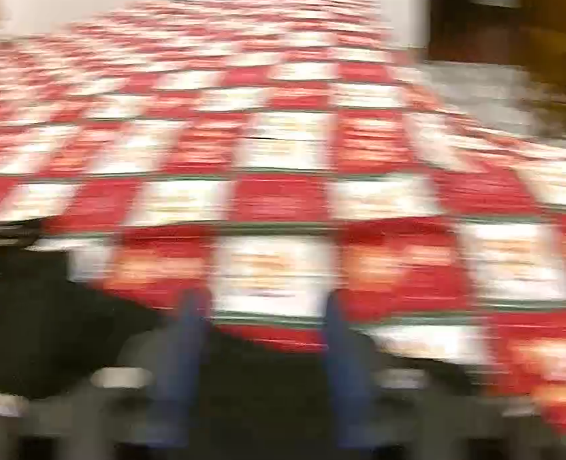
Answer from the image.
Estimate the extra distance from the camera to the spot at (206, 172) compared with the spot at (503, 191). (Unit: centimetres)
9.2
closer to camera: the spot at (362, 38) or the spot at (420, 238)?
spot at (420, 238)
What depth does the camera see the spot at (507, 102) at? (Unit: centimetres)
187.2
